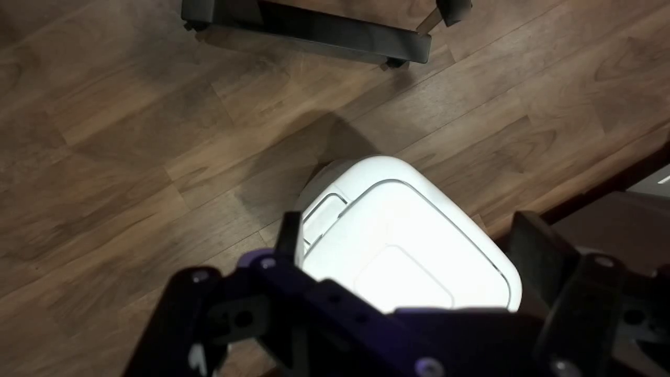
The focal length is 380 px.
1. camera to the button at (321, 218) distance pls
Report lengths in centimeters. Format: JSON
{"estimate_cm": 59.2}
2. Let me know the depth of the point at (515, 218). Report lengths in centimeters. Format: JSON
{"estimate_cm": 15.9}
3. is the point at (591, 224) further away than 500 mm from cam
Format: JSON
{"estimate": true}
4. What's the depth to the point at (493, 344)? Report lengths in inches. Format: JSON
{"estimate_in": 3.4}
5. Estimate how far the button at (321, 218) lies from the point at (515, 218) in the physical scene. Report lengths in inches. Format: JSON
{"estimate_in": 17.5}
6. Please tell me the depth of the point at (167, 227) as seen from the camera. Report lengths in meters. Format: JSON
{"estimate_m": 1.187}
